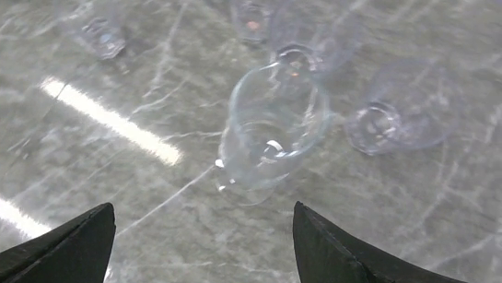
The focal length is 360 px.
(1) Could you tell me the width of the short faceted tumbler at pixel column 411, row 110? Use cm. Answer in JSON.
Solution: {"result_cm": 12.3}
